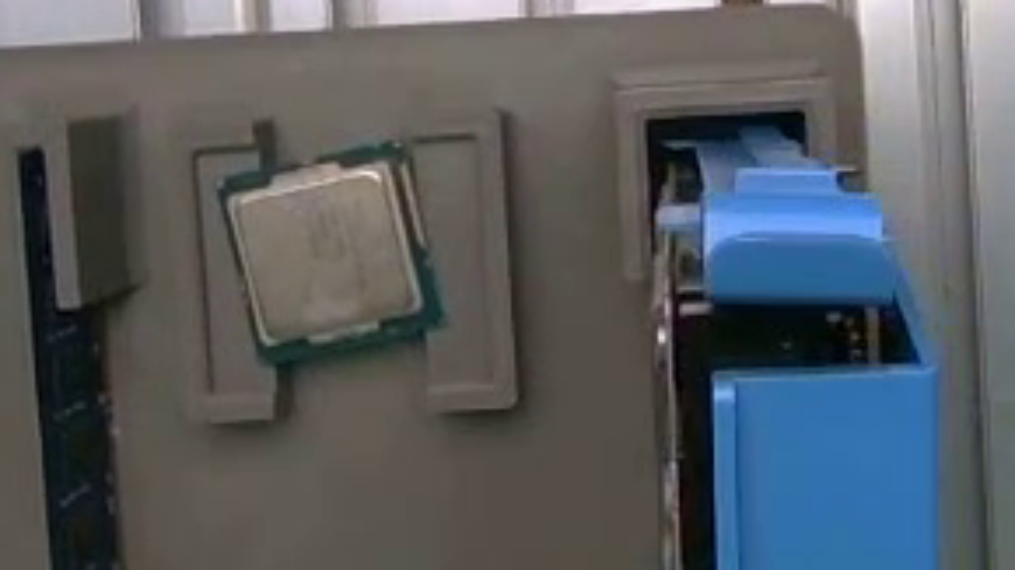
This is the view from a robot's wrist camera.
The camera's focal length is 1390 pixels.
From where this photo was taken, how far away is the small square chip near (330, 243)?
approximately 26.4 centimeters
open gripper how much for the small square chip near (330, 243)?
approximately 3.6 centimeters
